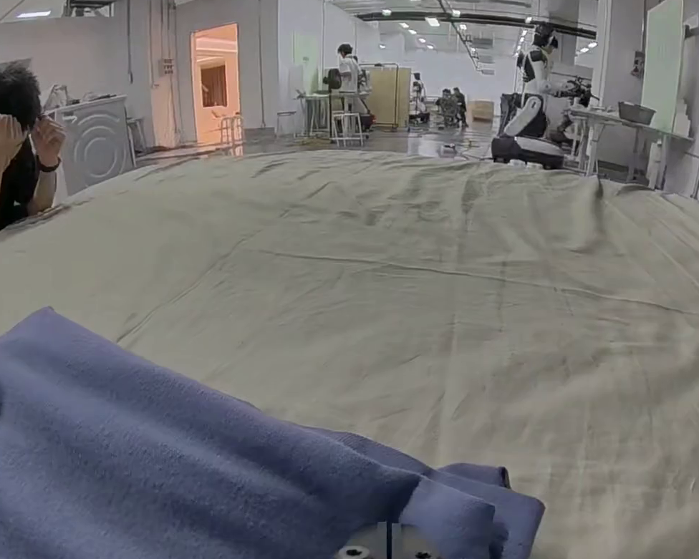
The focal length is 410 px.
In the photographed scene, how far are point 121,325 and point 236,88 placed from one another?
7.732 meters

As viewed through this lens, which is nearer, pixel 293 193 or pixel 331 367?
pixel 331 367

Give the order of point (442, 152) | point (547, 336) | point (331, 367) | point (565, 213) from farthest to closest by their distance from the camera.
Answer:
1. point (442, 152)
2. point (565, 213)
3. point (547, 336)
4. point (331, 367)

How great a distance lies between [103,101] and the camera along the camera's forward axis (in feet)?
7.380

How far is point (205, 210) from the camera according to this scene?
548 millimetres

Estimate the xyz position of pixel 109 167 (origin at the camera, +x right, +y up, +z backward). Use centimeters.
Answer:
(-160.2, 80.8, -241.1)

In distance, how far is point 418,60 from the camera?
6.542m

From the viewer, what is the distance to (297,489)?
10.7 centimetres

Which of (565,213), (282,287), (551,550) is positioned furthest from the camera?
(565,213)

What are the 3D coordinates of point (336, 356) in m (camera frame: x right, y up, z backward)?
(-0.007, -0.043, -0.226)

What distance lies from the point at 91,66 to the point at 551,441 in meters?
8.563

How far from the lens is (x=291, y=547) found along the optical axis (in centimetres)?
9.7

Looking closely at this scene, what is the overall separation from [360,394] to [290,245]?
22.2 centimetres

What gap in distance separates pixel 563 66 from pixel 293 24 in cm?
465.6

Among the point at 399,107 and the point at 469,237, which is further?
the point at 399,107

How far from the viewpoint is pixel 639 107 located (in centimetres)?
280.7

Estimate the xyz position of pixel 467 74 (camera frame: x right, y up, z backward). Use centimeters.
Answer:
(190.1, 362.0, -635.6)

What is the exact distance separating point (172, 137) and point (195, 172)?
290.41 inches

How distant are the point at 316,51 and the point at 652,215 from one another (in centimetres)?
787.9

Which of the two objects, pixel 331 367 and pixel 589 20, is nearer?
pixel 331 367

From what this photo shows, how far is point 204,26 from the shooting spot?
21.210 ft

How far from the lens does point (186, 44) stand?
660.5 centimetres

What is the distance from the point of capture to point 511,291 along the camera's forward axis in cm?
29.5
